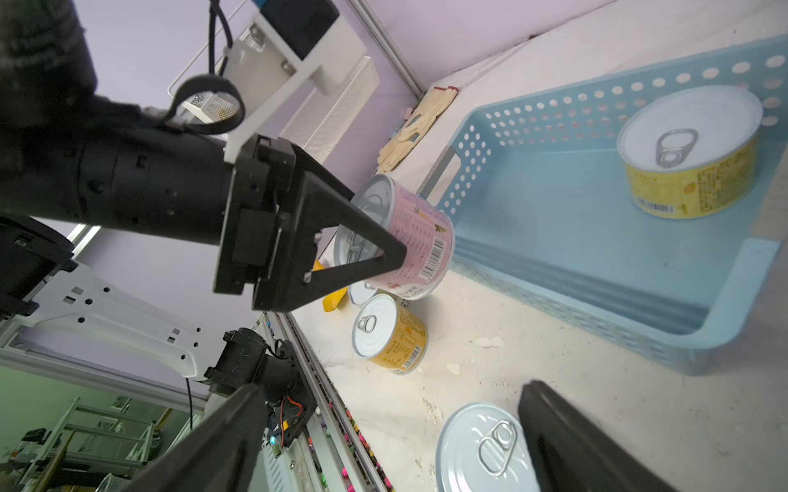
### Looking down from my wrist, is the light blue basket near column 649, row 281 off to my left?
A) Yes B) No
B

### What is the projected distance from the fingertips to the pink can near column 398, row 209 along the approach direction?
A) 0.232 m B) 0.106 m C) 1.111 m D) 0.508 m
B

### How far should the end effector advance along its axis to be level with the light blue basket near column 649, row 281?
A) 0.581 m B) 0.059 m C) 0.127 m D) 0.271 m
C

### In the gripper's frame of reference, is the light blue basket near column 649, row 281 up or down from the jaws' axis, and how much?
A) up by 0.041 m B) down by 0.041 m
B

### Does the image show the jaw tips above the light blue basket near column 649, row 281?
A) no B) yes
A

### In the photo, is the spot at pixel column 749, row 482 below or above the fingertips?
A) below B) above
A

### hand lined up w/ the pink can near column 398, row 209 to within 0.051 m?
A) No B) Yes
B

